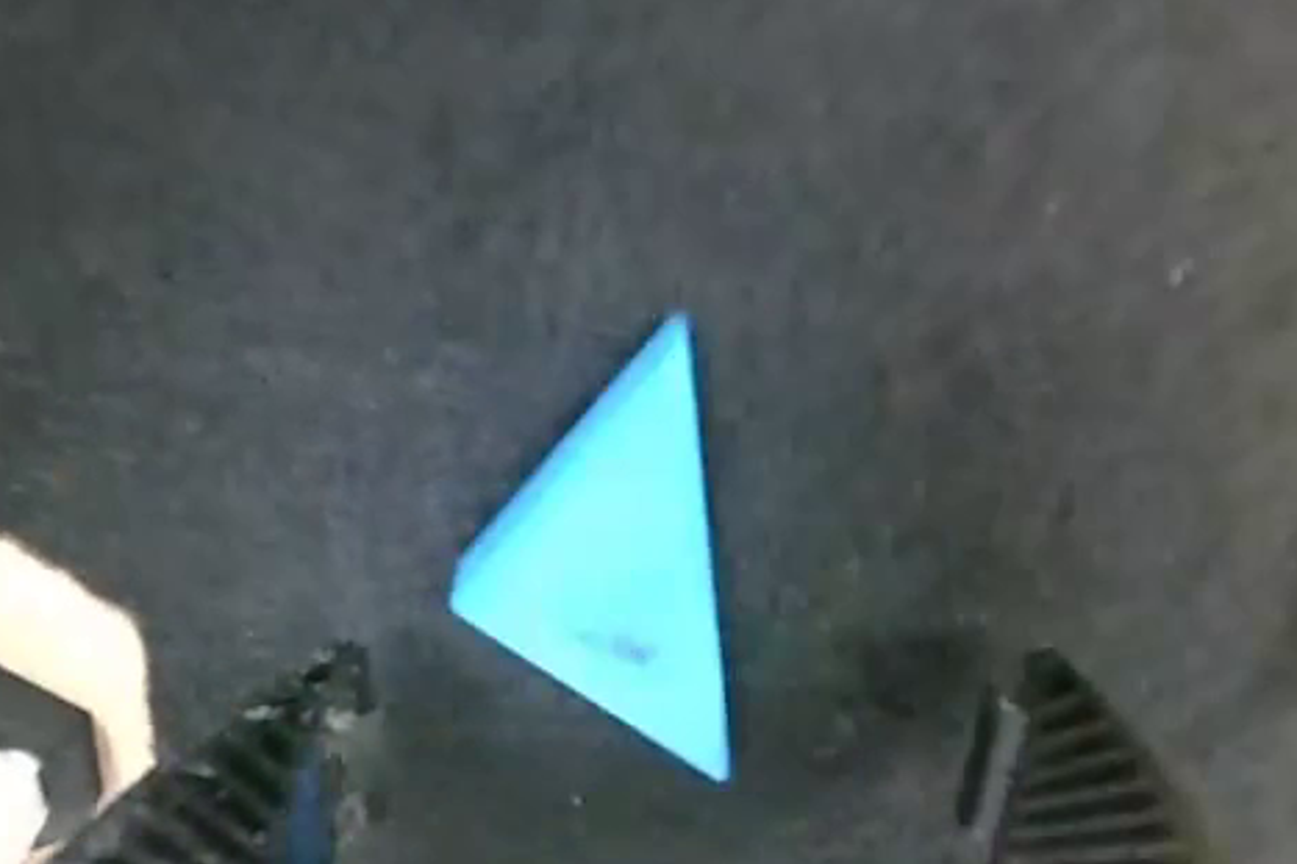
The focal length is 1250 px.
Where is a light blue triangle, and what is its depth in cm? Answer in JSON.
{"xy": [612, 559], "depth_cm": 11.9}
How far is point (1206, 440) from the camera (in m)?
0.11
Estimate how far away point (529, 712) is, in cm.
13.4
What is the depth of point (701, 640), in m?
0.12
